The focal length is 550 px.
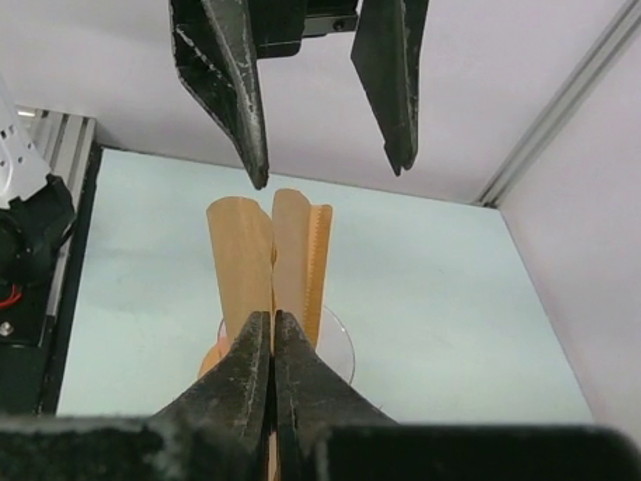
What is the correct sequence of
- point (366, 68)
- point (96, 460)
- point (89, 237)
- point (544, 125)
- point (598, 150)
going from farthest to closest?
point (544, 125) → point (598, 150) → point (89, 237) → point (366, 68) → point (96, 460)

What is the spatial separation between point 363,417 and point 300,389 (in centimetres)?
1.5

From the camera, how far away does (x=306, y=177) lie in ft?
3.30

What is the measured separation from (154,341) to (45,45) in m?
0.46

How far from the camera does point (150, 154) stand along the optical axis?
84.0cm

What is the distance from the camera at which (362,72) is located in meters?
0.25

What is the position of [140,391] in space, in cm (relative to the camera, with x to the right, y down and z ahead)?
(-19.9, 16.8, 58.7)

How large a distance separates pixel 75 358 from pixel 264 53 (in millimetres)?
463

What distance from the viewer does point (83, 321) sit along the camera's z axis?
620 mm

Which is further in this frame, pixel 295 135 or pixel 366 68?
pixel 295 135

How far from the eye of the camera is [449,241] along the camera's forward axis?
0.94 m

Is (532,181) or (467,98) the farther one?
(532,181)

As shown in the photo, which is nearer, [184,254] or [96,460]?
[96,460]

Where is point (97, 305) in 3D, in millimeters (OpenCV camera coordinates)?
(-269, 78, 640)

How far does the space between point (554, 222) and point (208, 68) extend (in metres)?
0.82

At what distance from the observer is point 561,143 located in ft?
3.08

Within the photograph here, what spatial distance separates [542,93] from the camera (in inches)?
36.47

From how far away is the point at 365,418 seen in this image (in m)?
0.08

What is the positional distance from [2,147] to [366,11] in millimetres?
397

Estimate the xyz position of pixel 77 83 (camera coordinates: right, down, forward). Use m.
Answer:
(-0.365, -0.236, 0.804)

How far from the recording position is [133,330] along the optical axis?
635mm

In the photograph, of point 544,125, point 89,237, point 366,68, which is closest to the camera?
point 366,68

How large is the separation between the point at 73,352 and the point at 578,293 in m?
0.72
